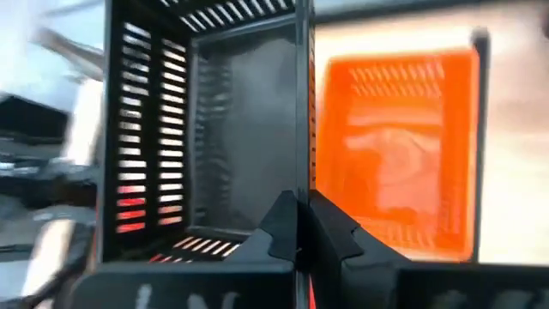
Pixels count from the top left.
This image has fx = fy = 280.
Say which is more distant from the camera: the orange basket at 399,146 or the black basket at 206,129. The orange basket.
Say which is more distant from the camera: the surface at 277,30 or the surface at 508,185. The surface at 508,185.
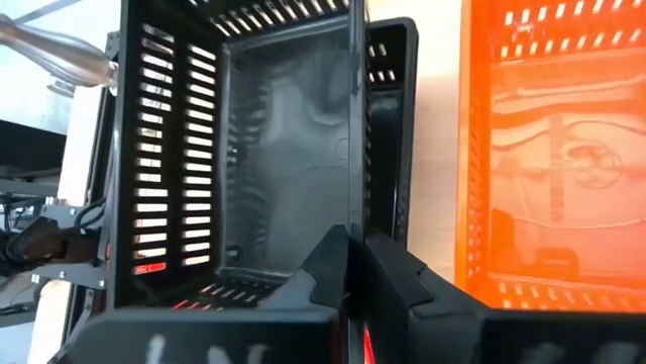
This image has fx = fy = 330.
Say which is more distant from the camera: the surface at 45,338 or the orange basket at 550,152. The surface at 45,338.
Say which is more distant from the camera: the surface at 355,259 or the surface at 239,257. The surface at 239,257.
